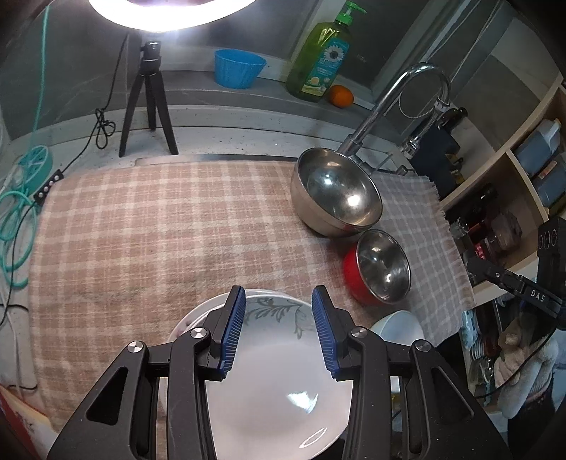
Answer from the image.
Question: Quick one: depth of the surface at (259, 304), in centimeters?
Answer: Depth: 19.8 centimeters.

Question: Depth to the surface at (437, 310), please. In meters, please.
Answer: That's 0.362 meters.

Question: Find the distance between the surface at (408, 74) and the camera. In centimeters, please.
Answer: Roughly 24.5 centimeters.

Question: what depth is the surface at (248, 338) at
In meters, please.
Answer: About 0.197 meters.

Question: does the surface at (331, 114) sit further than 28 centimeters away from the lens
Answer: yes

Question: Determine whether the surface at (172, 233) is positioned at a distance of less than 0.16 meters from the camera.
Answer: no

